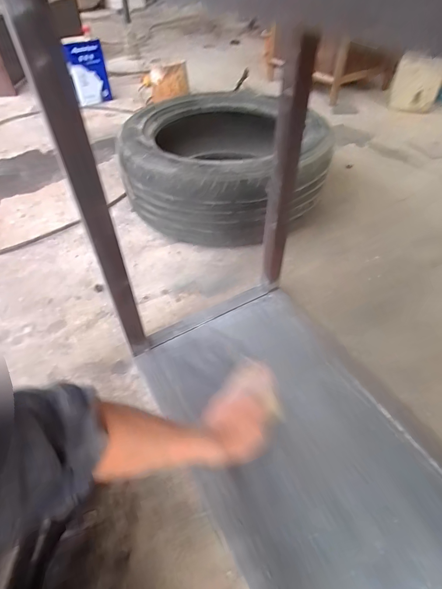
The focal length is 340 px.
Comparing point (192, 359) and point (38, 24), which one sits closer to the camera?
point (38, 24)

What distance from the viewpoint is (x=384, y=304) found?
762 mm

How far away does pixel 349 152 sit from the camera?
1.253 metres

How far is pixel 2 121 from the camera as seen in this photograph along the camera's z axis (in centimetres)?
155.8

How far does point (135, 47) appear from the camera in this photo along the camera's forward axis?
2194 millimetres

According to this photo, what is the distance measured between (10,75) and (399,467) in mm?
2471

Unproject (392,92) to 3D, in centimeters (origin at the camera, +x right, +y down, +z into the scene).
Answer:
(80.5, -94.4, 157.6)

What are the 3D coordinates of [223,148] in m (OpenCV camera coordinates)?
(0.010, -0.490, 1.126)

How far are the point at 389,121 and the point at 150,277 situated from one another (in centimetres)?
129.3

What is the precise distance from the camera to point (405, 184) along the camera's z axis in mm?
1133

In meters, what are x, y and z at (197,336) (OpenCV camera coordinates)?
(-0.046, 0.083, 0.661)

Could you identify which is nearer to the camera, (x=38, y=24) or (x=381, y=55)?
(x=38, y=24)

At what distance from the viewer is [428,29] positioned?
1.442m

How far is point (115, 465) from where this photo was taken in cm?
37.2

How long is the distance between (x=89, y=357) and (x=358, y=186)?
3.195ft

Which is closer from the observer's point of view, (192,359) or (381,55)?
(192,359)

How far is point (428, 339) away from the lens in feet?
2.313

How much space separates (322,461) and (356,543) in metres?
0.106

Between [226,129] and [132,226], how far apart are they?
461 mm

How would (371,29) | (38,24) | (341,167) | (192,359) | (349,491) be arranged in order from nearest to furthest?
(38,24), (349,491), (192,359), (341,167), (371,29)

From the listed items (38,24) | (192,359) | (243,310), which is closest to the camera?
(38,24)

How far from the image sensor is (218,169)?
0.749 meters

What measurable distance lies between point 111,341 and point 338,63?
1698 millimetres
